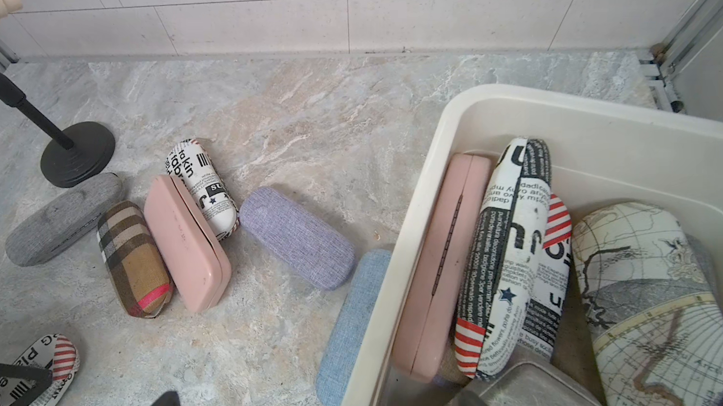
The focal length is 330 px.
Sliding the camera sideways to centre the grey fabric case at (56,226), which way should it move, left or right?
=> left
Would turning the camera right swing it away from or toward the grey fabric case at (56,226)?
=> away from
